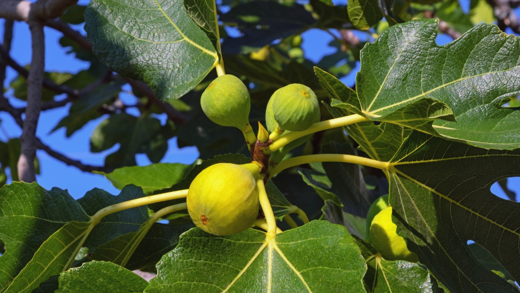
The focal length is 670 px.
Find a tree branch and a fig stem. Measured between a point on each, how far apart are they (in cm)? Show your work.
Tree branch: at (33, 103), depth ≈ 70.5 cm
Fig stem: at (329, 159), depth ≈ 48.5 cm
Gap across the image ≈ 29.3 cm
Depth gap = 70.5 - 48.5 = 22.0 cm
Total distance = sqrt(gap across the image^2 + depth gap^2) = sqrt(29.3^2 + 22.0^2) = 36.6 cm
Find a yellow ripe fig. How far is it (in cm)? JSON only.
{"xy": [225, 198], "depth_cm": 40.8}
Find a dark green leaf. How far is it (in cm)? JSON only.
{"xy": [264, 268], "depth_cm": 44.5}
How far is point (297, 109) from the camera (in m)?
0.438
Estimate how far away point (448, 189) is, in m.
0.491
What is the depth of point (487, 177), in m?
0.486
